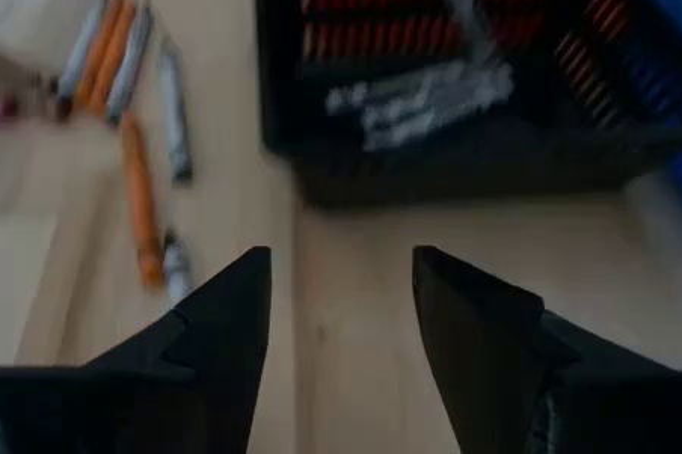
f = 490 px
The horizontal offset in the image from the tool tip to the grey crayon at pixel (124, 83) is 3.8 in left.
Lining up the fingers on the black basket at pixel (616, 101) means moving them 4.7 in right and 0.8 in up.
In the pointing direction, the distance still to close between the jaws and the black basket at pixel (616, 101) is 4.2 in.
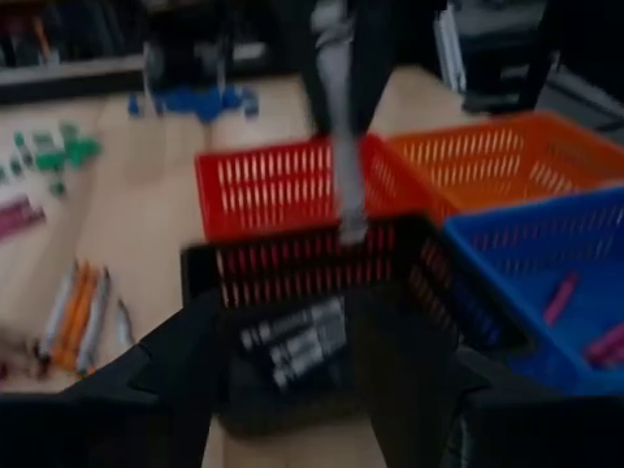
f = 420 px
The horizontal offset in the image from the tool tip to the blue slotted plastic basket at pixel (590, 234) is 8.3 in right.
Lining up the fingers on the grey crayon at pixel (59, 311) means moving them 5.6 in left and 3.4 in down.
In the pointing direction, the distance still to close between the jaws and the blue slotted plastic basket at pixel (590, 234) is 6.4 in.
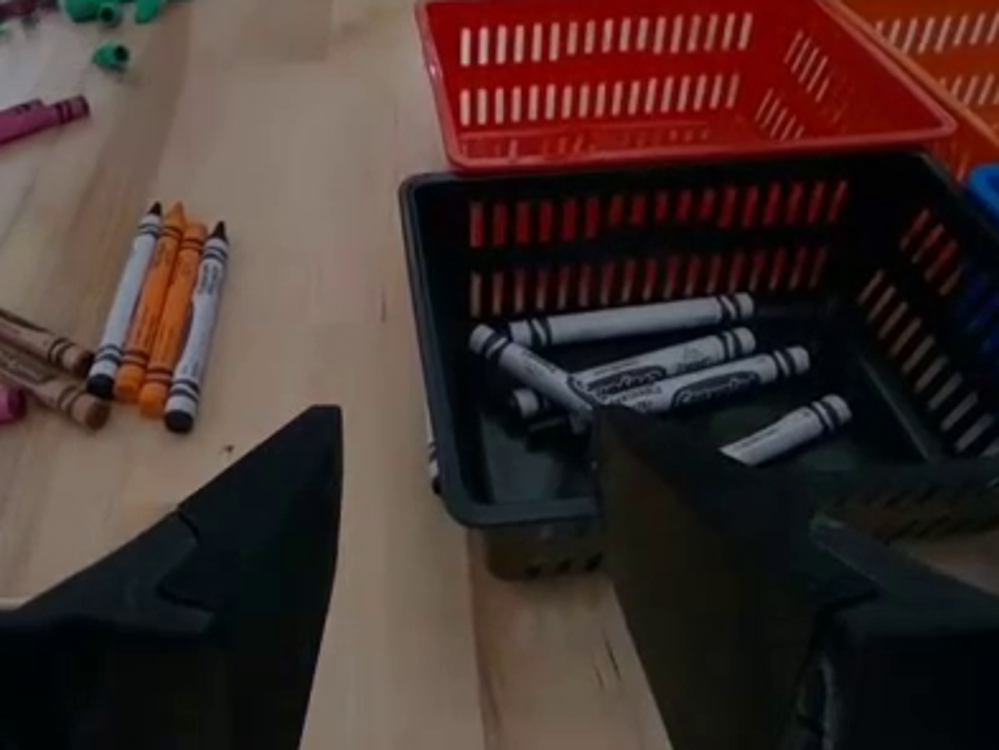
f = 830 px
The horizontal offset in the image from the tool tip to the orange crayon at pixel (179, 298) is 3.4 in left.
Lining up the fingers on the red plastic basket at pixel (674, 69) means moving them 3.8 in right and 1.2 in up.
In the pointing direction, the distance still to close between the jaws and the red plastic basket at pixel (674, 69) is 9.8 in.
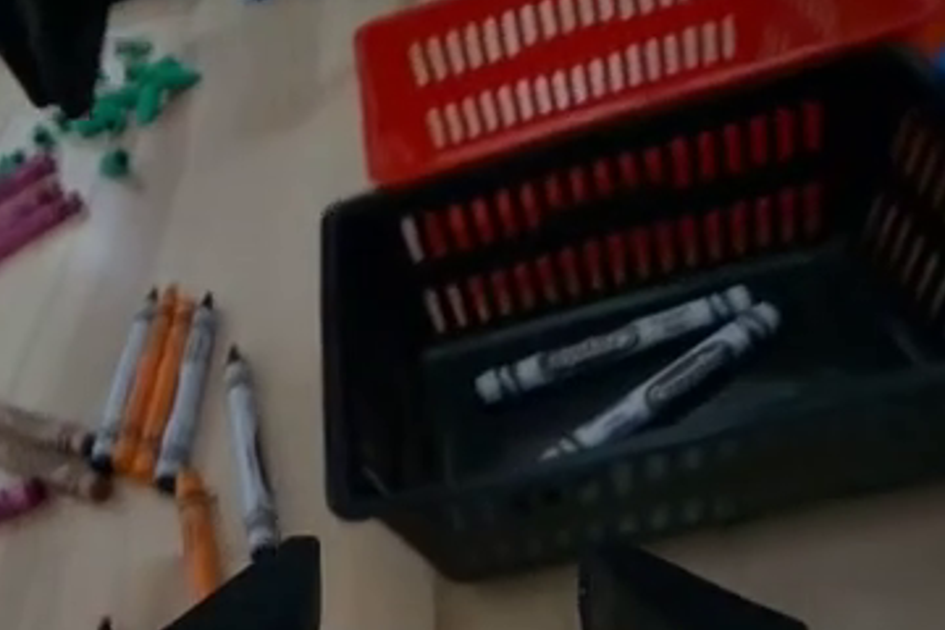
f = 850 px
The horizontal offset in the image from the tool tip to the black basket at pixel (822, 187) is 4.3 in right.
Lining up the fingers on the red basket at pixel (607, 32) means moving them 2.7 in right and 3.5 in up.
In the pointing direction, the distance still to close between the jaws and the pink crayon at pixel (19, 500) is 6.0 in.
